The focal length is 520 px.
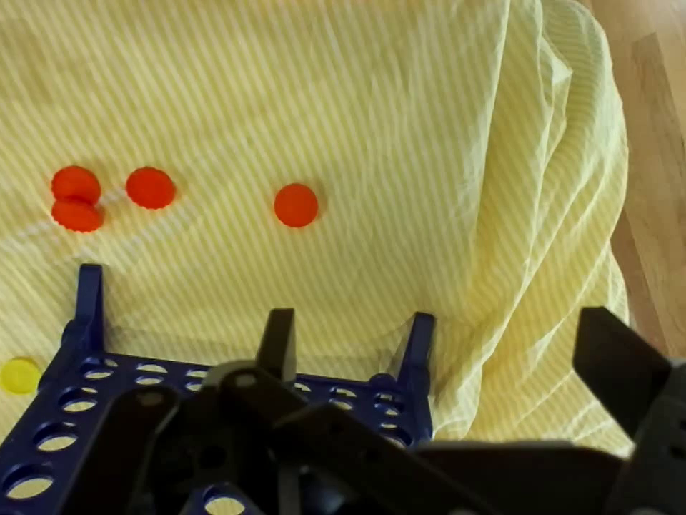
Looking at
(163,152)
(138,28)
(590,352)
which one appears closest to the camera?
(590,352)

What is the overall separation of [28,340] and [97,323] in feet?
0.199

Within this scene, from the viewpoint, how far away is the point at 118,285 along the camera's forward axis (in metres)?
0.403

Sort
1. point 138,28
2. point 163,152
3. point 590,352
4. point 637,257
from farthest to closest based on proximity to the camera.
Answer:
point 637,257 → point 163,152 → point 138,28 → point 590,352

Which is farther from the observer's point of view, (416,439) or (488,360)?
(488,360)

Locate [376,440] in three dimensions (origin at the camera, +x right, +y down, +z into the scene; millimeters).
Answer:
(6, 31, 89)

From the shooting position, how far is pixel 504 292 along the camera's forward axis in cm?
38.1

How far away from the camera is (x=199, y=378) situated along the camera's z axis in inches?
14.91

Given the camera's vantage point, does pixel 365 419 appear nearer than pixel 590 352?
No

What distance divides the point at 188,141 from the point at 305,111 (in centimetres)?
8.3

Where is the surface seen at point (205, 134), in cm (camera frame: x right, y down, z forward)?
(-9.4, -8.4, 35.7)

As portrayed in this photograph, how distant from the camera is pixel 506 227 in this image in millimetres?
371

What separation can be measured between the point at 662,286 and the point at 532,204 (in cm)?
151.2

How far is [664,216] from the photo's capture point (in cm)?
152.7

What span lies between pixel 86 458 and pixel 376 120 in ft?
1.004

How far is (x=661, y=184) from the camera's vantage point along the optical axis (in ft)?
4.897

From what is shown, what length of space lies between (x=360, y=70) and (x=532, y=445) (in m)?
0.296

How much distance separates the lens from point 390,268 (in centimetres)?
40.2

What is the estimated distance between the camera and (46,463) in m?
0.292

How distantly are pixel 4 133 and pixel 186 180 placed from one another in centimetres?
12.1

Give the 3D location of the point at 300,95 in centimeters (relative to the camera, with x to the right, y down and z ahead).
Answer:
(-2.8, -10.8, 35.0)

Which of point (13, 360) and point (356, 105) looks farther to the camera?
point (13, 360)

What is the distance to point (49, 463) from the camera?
0.292m
